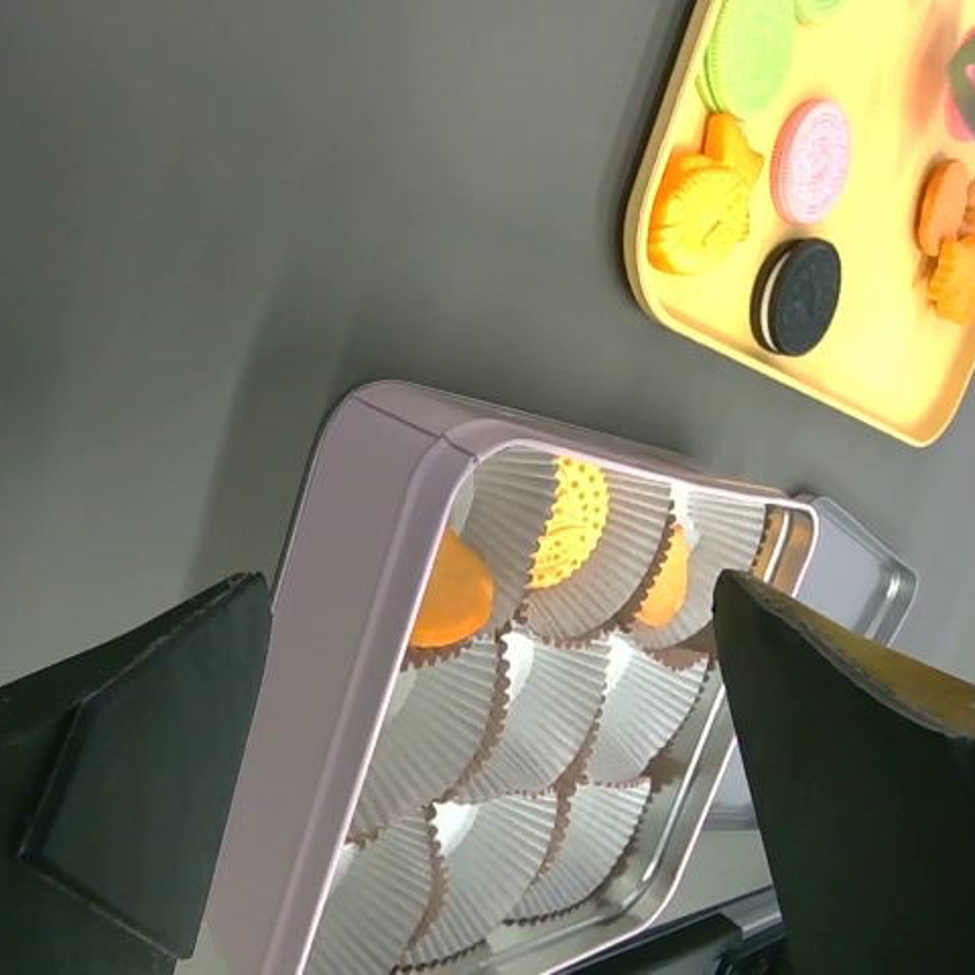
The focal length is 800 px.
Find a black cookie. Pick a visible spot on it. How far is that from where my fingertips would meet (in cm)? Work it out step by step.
Where the fingertips would meet: at (488, 591), depth: about 14.9 cm
Black cookie: at (795, 293), depth: about 31.1 cm
Forward = object depth - fingertip depth = 31.1 - 14.9 = 16.2 cm
Right of the fingertips: about 12.2 cm
Down from the fingertips: about -9.6 cm
Straight-line distance = sqrt(forward^2 + right^2 + down^2) = sqrt(16.2^2 + 12.2^2 + (-9.6)^2) = 22.4 cm
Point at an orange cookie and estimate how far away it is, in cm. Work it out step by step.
Position in the image: (949, 181)
Opposite edges: (935, 254), (949, 159)
Size in pixels = sqrt((949 - 935)^2 + (254 - 159)^2) = 96 px
Actual size: about 4.3 cm
Distance from the camera = focal length * actual size / size in pixels = 800 * 4.3 / 96 = 35.8 cm
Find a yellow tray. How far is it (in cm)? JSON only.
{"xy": [894, 366], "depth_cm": 41.0}
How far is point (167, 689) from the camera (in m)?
0.104
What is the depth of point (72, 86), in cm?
15.4
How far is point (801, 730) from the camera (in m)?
0.104
